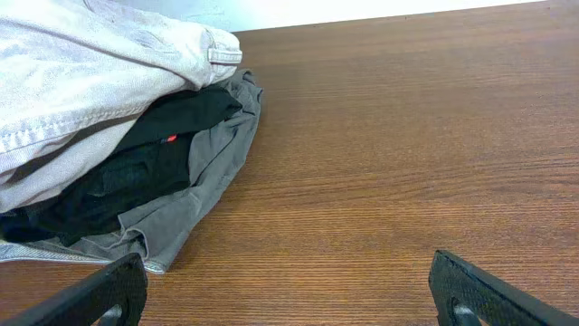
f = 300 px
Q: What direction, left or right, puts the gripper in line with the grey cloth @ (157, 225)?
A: Left, no doubt.
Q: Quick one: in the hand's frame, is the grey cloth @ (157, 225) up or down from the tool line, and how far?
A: It's 6.2 cm down.
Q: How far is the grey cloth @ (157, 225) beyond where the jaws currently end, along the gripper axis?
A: 10.1 cm along the approach axis.
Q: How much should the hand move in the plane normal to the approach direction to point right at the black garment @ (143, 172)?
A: It's 11.4 cm left and 3.3 cm down.
